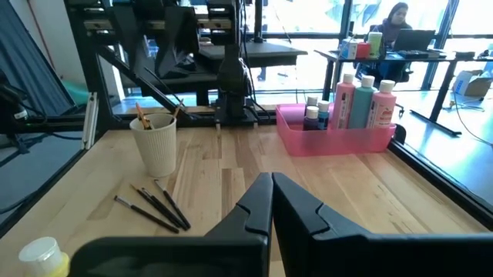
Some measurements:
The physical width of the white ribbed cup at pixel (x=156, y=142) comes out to 7.0 centimeters.
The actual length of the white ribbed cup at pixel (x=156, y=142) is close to 12.6 centimeters.
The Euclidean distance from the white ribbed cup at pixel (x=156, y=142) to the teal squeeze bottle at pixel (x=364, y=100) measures 46.1 centimeters.
